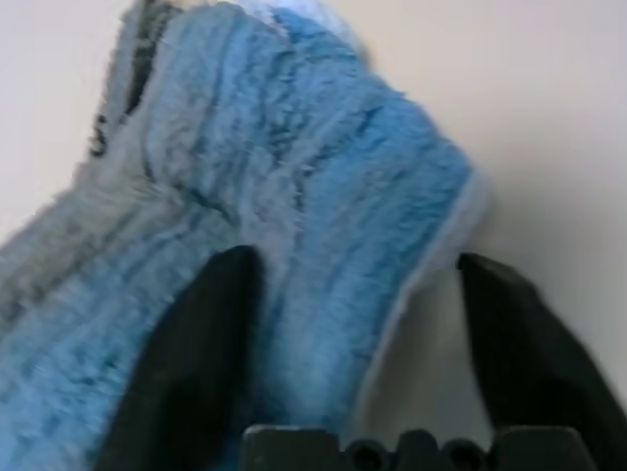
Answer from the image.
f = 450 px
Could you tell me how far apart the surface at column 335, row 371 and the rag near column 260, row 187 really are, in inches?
2.1 inches
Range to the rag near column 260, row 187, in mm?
121 millimetres
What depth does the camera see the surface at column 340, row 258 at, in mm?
106 millimetres
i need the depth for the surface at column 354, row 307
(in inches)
3.9 inches
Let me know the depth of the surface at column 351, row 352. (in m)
0.097 metres
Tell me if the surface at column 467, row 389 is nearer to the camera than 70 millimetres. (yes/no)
no
